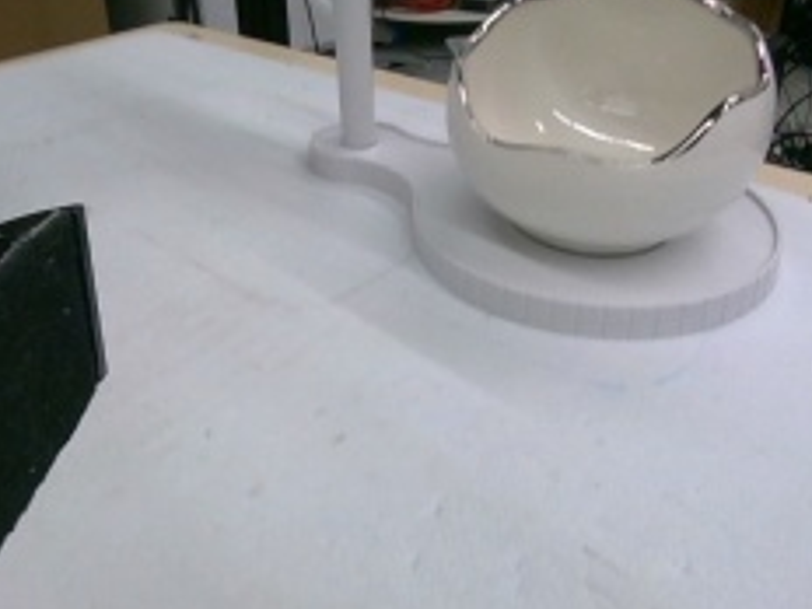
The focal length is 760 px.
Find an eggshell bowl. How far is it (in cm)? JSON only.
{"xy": [610, 75], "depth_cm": 36.0}
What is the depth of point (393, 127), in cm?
46.1
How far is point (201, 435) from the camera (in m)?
0.255
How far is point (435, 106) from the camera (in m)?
0.531
